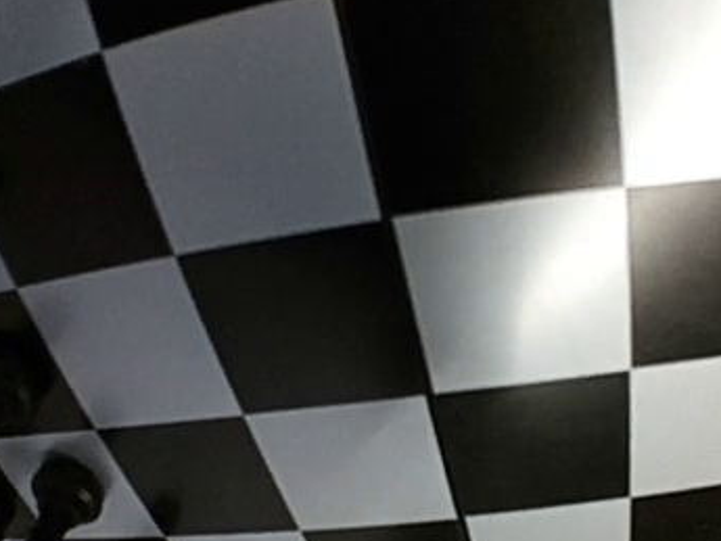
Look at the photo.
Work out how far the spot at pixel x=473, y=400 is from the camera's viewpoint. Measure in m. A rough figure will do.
approx. 0.11 m
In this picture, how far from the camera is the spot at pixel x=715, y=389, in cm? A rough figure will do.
approx. 10 cm
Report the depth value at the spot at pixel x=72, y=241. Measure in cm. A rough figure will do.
approx. 10 cm
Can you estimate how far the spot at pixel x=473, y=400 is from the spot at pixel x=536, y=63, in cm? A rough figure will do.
approx. 5 cm
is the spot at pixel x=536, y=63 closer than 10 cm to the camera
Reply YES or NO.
YES
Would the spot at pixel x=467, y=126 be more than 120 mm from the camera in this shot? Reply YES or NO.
NO
